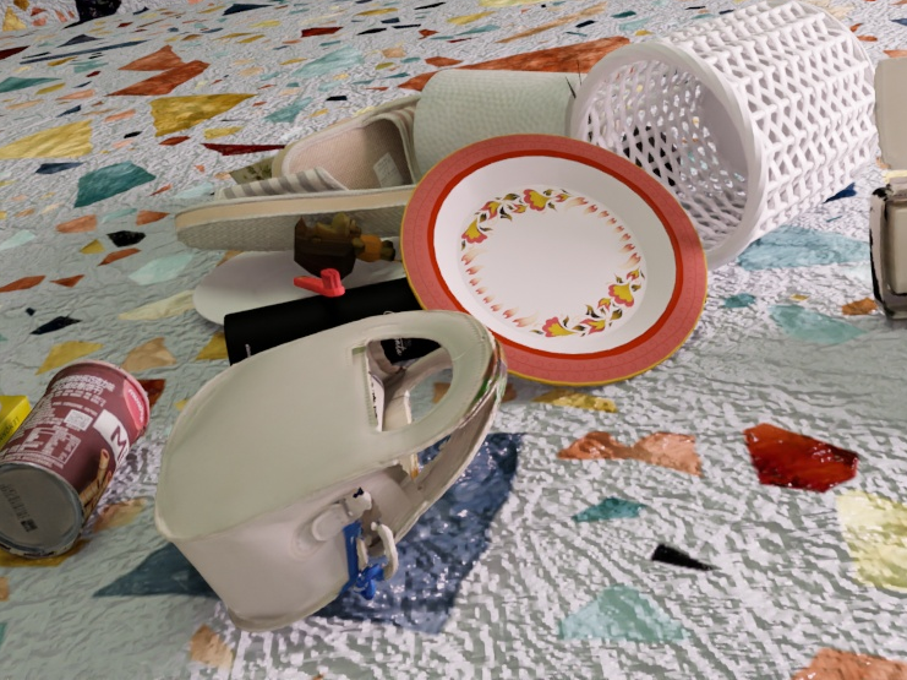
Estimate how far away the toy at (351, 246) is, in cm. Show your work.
Edges: (293, 246), (396, 246)
Real span ≈ 8.7 cm
Span in pixels = 396 - 293 = 103 px
Focal length ≈ 1120 px
Depth = focal length * real span / span in pixels = 1120 * 8.7 / 103 = 94.6 cm
